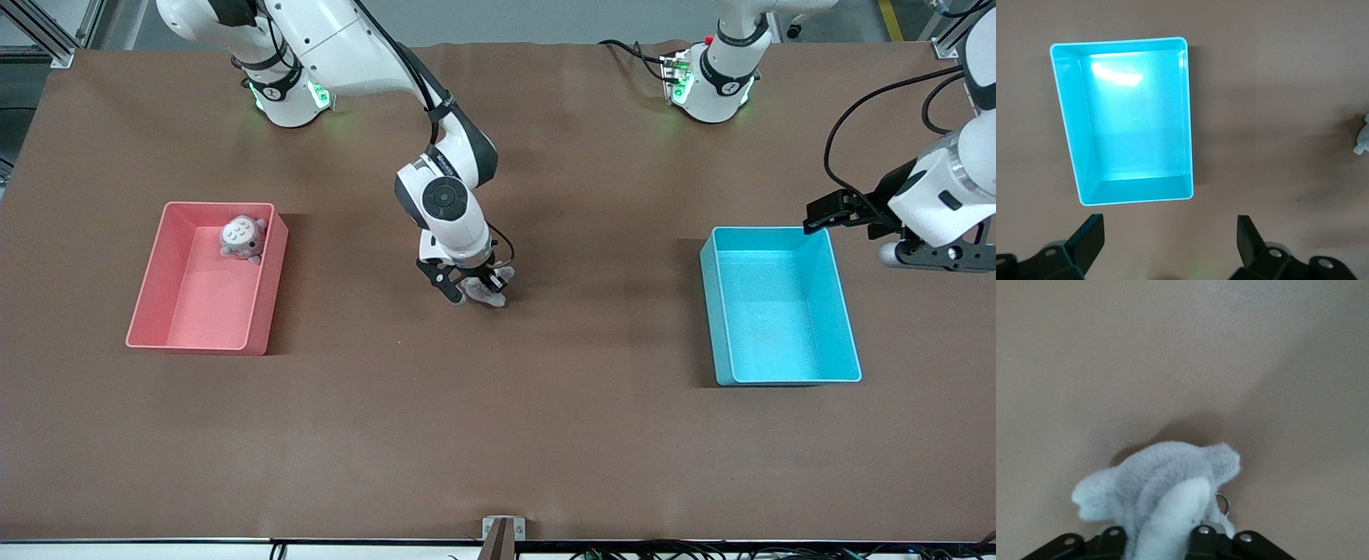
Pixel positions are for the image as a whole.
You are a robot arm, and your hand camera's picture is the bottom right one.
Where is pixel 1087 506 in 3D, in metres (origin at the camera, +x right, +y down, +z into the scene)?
(-0.060, 0.054, 0.149)

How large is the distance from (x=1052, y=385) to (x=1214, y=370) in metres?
0.116

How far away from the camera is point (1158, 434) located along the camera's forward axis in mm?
174

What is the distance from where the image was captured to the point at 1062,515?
19.5cm

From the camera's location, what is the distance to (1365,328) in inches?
5.87

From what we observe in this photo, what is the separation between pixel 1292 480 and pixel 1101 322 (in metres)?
0.172

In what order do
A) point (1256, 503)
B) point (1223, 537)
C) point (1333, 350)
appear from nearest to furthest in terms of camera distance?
point (1223, 537), point (1333, 350), point (1256, 503)

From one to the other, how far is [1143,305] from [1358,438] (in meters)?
0.168

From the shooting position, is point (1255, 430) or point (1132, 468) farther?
point (1255, 430)

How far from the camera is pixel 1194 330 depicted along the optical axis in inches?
6.29

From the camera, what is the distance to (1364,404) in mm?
157

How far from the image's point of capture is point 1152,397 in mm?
169

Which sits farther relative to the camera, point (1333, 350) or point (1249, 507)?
point (1249, 507)

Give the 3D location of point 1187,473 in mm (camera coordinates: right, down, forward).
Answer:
(3, 28, 130)

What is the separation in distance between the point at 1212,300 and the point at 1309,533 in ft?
0.588

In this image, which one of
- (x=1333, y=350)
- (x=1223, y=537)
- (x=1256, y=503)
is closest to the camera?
(x=1223, y=537)

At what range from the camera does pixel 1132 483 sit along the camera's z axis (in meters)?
0.135

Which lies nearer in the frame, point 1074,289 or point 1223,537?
point 1223,537

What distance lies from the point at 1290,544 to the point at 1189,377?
0.145 meters

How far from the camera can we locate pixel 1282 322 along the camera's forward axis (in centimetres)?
15.3

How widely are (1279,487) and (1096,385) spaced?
15.0cm

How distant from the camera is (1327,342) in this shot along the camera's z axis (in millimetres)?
153

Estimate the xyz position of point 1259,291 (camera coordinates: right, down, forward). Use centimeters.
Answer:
(4.8, -8.0, 15.1)
